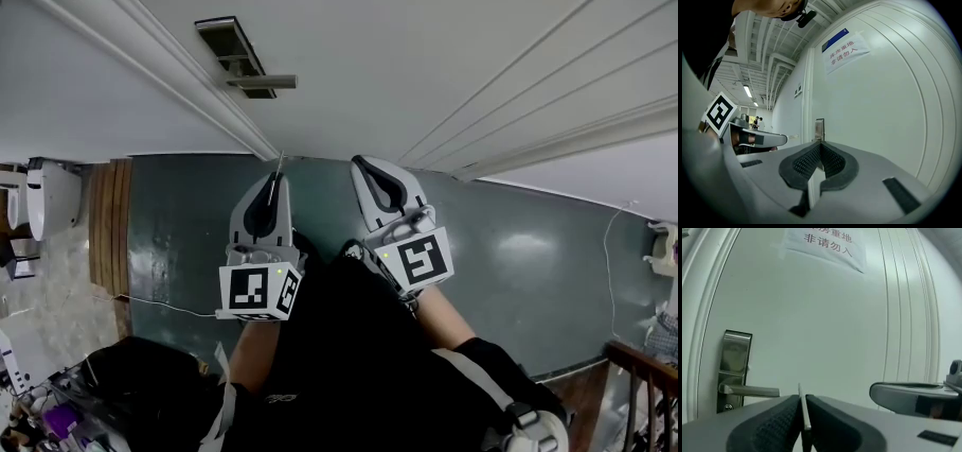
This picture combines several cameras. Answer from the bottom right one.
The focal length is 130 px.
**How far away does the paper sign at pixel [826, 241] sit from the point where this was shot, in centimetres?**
About 38.9 centimetres from the camera.

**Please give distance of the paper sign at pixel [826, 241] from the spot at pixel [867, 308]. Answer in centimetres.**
About 27.9 centimetres apart.

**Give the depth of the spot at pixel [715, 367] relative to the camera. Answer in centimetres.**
It's roughly 24.6 centimetres from the lens.

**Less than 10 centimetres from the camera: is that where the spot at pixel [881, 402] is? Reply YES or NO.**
NO

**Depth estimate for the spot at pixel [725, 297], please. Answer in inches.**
Looks like 10.4 inches.

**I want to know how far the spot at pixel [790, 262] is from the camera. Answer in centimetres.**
About 33.8 centimetres from the camera.

